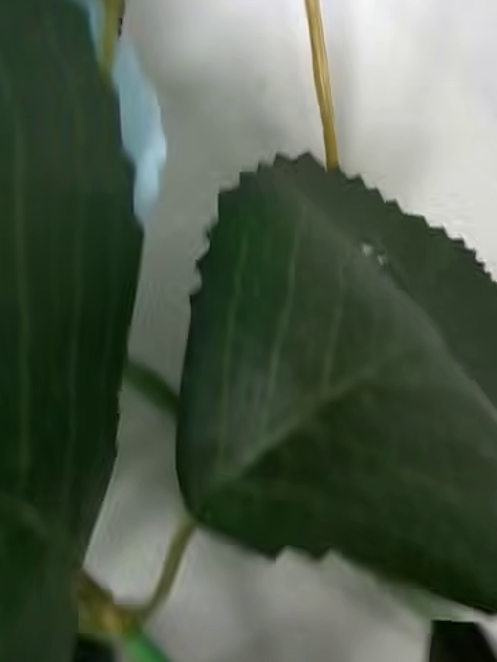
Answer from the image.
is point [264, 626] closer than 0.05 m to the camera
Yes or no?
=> no
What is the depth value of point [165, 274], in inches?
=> The camera is 5 in from point [165, 274].
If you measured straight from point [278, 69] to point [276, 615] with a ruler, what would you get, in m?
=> Straight line: 0.12 m.
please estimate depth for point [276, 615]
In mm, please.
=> Approximately 112 mm.
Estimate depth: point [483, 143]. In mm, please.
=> It's roughly 139 mm from the lens.
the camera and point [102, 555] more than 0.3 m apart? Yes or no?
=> no
